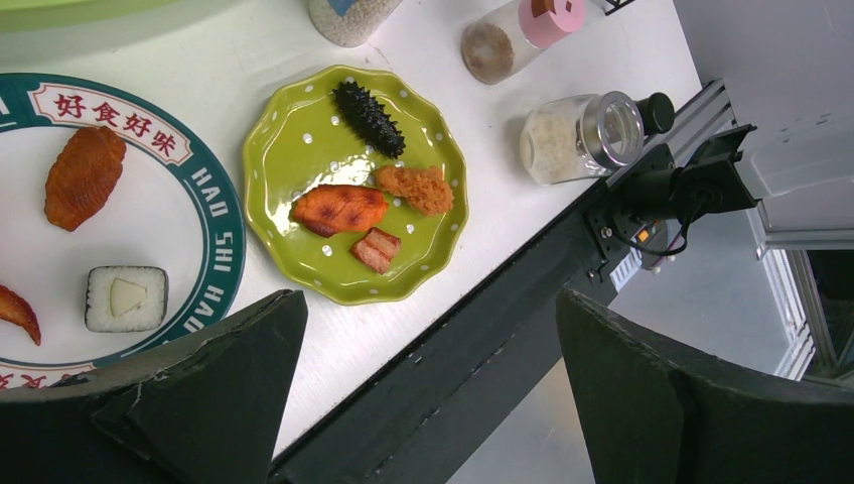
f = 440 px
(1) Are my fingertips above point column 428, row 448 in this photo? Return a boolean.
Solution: True
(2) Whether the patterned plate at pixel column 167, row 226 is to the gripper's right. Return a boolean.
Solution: False
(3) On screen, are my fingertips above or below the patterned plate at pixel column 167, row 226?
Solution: Below
